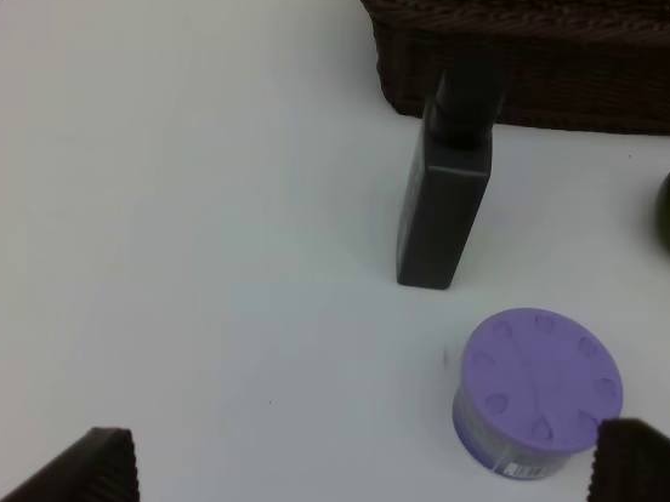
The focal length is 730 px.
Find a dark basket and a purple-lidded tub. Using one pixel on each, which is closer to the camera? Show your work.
Dark basket: pixel (556, 57), depth ≈ 46.2 cm
Purple-lidded tub: pixel (538, 391), depth ≈ 34.7 cm
Compare the depths: 34.7 < 46.2
Closer to the camera: purple-lidded tub
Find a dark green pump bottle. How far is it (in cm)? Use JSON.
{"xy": [446, 204], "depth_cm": 37.4}
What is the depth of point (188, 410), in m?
0.384
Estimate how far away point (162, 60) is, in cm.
55.1
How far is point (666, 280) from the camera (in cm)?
46.2
